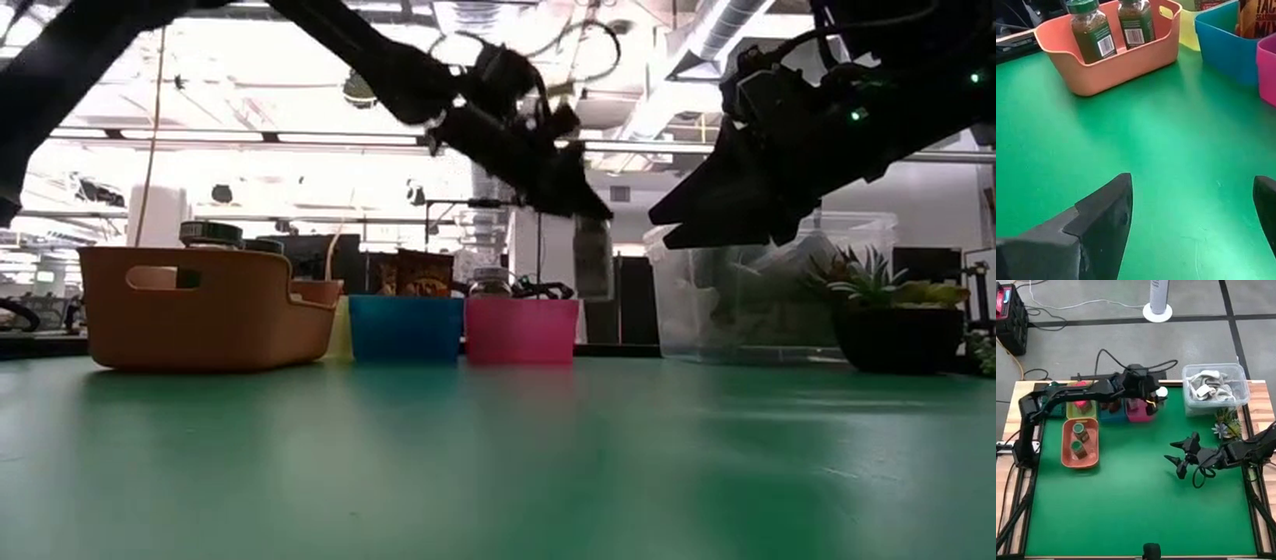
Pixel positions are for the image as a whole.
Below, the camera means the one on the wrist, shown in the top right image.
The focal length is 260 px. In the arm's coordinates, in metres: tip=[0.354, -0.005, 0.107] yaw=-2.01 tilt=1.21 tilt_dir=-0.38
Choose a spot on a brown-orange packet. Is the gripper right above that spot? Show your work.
Brown-orange packet: pixel (1260, 15)
Where the gripper would land: (1209, 279)
Offset right in the image ~ 0.106 m
Offset up in the image ~ 0.298 m
Image right, in the arm's axes = (cos(yaw), sin(yaw)) = (cos(-2.01), sin(-2.01)) = (-0.425, -0.905)
Image up, in the arm's axes = (-sin(yaw), cos(yaw)) = (0.905, -0.425)
Move = offset right * image right + offset up * image up = 0.106 * (-0.425, -0.905) + 0.298 * (0.905, -0.425) = (0.225, -0.223) m
Target = tip + move = (0.354, -0.005) + (0.225, -0.223) = (0.579, -0.228) m
Length of the move = sqrt(0.225**2 + (-0.223)**2) = 0.317 m
Lined up (within 0.02 m)? 0.317 >= 0.02, so no
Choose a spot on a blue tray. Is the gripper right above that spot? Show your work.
Blue tray: pixel (1231, 39)
Where the gripper would land: (1209, 279)
Offset right in the image ~ 0.059 m
Offset up in the image ~ 0.251 m
Image right, in the arm's axes = (cos(yaw), sin(yaw)) = (cos(-2.01), sin(-2.01)) = (-0.425, -0.905)
Image up, in the arm's axes = (-sin(yaw), cos(yaw)) = (0.905, -0.425)
Move = offset right * image right + offset up * image up = 0.059 * (-0.425, -0.905) + 0.251 * (0.905, -0.425) = (0.202, -0.160) m
Target = tip + move = (0.354, -0.005) + (0.202, -0.160) = (0.556, -0.165) m
Length of the move = sqrt(0.202**2 + (-0.160)**2) = 0.258 m
Lined up (within 0.02 m)? 0.258 >= 0.02, so no
